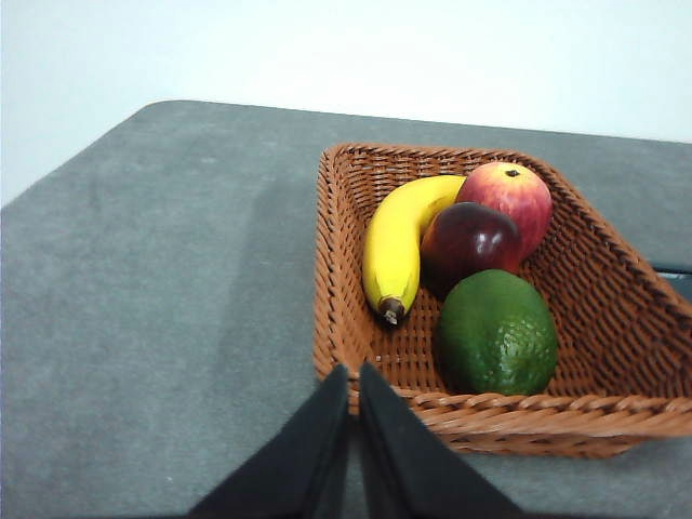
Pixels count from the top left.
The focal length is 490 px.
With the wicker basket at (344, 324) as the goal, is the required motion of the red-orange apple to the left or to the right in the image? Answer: left
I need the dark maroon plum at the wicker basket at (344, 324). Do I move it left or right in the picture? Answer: left
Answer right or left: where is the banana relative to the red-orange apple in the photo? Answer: left
